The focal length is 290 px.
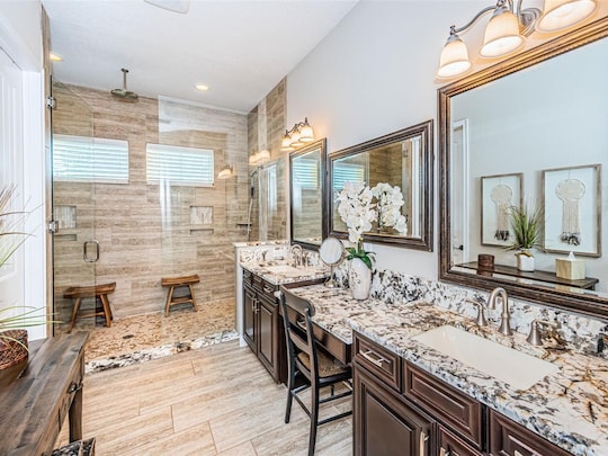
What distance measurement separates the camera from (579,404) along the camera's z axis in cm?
73

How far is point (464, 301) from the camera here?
4.68ft

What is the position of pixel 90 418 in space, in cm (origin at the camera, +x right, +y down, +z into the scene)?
(-151, 135, 210)

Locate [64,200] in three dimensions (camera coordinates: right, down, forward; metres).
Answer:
(-2.40, -0.27, 3.00)

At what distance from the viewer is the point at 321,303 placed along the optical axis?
6.12 ft

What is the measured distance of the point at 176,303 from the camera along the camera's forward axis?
4096mm

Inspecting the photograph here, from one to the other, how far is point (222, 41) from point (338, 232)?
2053mm

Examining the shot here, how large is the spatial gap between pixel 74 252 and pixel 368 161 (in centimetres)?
329

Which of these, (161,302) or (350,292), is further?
(161,302)

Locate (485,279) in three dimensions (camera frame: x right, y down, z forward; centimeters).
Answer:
(87, 25, 134)

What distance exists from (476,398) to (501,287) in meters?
0.62

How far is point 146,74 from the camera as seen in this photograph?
337cm

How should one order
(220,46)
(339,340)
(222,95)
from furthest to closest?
(222,95) > (220,46) > (339,340)

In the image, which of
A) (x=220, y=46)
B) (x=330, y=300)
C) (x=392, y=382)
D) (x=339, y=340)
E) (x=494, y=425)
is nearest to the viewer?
(x=494, y=425)

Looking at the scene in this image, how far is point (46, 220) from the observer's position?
91.3 inches

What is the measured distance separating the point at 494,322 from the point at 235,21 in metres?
2.81

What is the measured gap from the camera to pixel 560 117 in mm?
1092

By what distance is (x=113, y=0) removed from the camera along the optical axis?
221cm

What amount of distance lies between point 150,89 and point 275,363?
3.64m

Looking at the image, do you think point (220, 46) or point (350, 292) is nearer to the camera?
point (350, 292)

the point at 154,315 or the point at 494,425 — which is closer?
the point at 494,425

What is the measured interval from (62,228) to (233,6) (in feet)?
8.48

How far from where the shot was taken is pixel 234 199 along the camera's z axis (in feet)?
14.3
